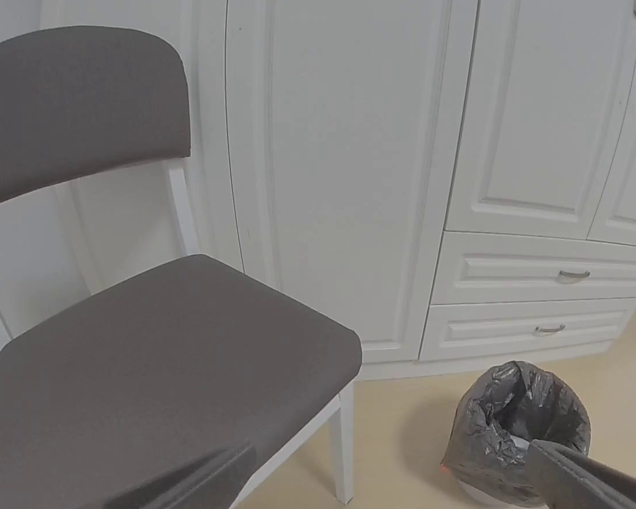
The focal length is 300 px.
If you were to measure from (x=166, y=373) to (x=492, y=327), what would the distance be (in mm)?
729

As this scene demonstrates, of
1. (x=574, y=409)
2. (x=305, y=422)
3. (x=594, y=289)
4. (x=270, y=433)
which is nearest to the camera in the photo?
(x=270, y=433)

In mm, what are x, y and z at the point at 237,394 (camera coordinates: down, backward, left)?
(119, -246, 74)

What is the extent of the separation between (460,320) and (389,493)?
436 millimetres

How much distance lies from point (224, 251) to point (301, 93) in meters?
0.321

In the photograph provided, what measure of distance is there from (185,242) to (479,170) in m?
0.545

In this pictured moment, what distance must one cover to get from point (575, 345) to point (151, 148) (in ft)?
3.934

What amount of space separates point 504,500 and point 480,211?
56.0 centimetres

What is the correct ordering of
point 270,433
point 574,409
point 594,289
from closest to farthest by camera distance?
point 270,433
point 574,409
point 594,289

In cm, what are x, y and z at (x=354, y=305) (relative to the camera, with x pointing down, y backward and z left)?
(11.2, -65.0, -7.8)

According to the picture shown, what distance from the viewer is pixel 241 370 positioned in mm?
272

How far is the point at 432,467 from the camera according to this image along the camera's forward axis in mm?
520

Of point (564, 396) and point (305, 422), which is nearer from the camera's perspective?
point (305, 422)

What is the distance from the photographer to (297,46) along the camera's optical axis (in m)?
0.441

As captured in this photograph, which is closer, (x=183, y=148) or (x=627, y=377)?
(x=183, y=148)

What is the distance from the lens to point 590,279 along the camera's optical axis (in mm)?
596

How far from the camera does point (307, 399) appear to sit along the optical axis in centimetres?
24.3

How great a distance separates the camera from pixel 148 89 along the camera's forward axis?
40.3 cm

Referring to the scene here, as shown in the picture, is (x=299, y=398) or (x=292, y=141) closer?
(x=299, y=398)

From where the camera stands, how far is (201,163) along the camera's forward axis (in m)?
0.527

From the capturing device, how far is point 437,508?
433 mm

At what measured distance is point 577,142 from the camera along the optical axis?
1.506 ft

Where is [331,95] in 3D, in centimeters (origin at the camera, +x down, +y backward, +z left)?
(-26.1, -47.2, -1.4)
